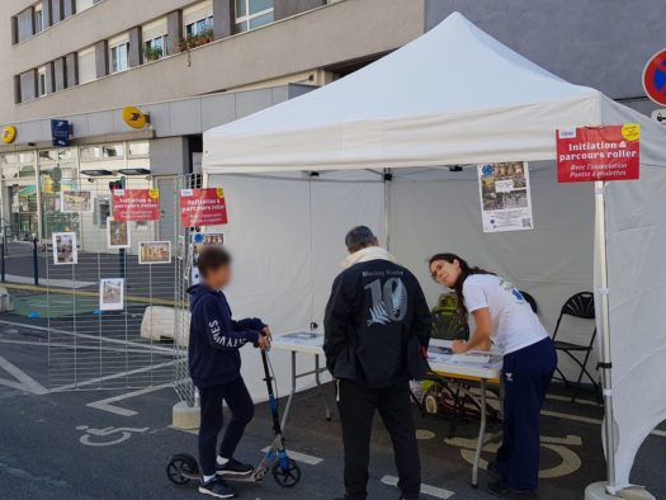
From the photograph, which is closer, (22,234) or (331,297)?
(331,297)

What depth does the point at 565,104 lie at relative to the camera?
4027 mm

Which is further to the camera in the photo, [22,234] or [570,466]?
[22,234]

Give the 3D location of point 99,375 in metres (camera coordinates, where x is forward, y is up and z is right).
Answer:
(7.63, -1.41, -2.63)

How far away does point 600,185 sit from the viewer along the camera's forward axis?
3986mm

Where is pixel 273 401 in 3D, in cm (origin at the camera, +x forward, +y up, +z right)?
(430, -96, -38)

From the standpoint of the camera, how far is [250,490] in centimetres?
444

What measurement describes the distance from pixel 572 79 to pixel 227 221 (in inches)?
390

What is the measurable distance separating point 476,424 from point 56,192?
64.9 ft

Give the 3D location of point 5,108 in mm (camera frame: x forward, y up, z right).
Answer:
(31940, 6701, -15505)

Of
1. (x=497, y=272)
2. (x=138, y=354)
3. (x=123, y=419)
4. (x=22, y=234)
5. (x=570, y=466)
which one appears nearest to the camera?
(x=570, y=466)

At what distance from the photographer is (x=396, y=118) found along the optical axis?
4.64 m

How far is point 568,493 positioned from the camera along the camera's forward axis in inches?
172

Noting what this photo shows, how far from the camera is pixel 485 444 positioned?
5.20 metres

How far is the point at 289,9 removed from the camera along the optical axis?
18.3 m

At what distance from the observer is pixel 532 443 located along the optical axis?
4.22 meters

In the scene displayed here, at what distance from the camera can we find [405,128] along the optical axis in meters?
4.62

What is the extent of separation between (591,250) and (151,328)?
5358 millimetres

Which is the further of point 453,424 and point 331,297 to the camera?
point 453,424

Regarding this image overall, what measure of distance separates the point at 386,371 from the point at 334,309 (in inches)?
16.9

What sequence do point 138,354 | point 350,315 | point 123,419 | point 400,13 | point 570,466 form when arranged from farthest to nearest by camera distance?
point 400,13 → point 138,354 → point 123,419 → point 570,466 → point 350,315

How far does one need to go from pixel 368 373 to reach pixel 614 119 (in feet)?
7.15

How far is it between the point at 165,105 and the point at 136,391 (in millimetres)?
13937
